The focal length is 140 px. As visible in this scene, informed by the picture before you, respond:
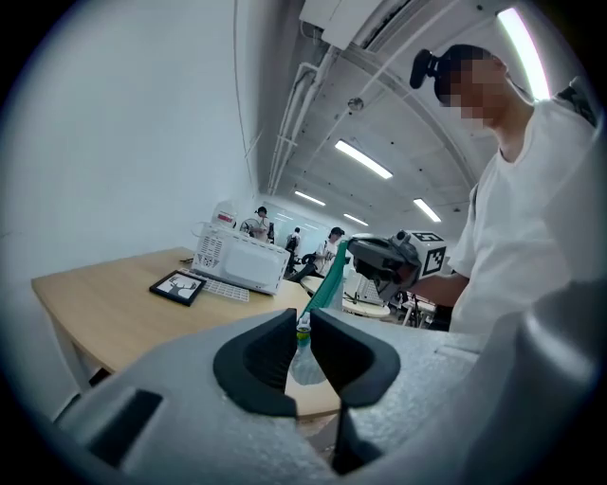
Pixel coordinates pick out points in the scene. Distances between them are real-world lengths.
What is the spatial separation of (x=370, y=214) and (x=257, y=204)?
4.42 metres

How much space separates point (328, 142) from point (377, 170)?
1559mm

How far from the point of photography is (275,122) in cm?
258.8

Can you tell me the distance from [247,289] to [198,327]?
0.38 metres

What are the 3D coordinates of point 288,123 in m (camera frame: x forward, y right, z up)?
(1.818, -0.215, 1.766)

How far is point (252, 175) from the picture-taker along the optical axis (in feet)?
10.18

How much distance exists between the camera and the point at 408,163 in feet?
8.59

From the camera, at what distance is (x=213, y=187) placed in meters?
1.41

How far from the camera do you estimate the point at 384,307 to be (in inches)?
47.39

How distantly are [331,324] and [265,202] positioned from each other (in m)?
5.35

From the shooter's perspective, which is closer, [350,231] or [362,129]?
[362,129]

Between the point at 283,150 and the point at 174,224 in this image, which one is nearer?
the point at 174,224

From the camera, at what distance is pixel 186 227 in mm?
1117

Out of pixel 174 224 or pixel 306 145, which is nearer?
pixel 174 224

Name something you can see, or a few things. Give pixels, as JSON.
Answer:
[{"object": "pouch", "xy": [325, 287]}, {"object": "bench", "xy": [100, 303]}]

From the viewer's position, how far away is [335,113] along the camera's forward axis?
218.3cm

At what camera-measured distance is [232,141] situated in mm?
1340

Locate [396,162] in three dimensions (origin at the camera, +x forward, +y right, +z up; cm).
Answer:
(276.6, 220.3, 181.5)
